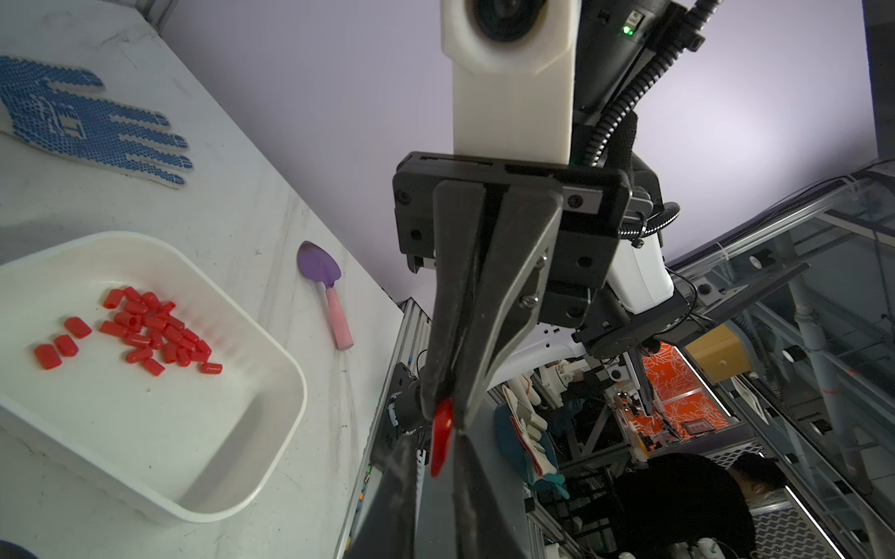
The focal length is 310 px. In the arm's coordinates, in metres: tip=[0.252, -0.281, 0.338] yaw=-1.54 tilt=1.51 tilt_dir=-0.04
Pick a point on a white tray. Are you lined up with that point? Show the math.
White tray: at (178, 441)
Spot straight below the gripper: (440, 453)
Gap right in the picture ~ -0.008 m
Gap up in the picture ~ 0.122 m
Picture right, in the arm's axes = (cos(yaw), sin(yaw)) = (cos(-1.54), sin(-1.54)) = (0.031, -1.000)
Picture up, in the arm's axes = (-sin(yaw), cos(yaw)) = (1.000, 0.031)
Move = gap right * picture right + gap up * picture up = -0.008 * (0.031, -1.000) + 0.122 * (1.000, 0.031) = (0.122, 0.012) m
New position = tip + move = (0.252, -0.281) + (0.122, 0.012) = (0.374, -0.269) m
Length of the move = sqrt(0.122**2 + 0.012**2) = 0.123 m
Lined up (within 0.02 m)? 0.123 >= 0.02, so no
